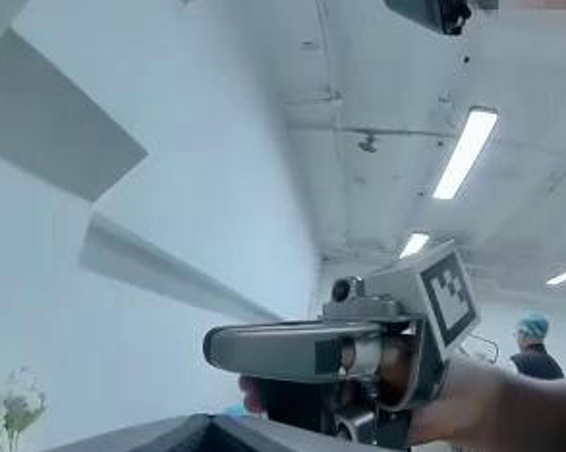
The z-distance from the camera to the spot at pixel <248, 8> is 4.7 ft.
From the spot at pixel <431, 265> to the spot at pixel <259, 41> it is 6.0 ft.
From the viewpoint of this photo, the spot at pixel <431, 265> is 0.6 ft away.
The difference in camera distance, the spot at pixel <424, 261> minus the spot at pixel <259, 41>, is -4.7 ft.
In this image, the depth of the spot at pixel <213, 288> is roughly 5.0 ft.
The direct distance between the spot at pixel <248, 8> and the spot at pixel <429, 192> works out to 7.7 ft.
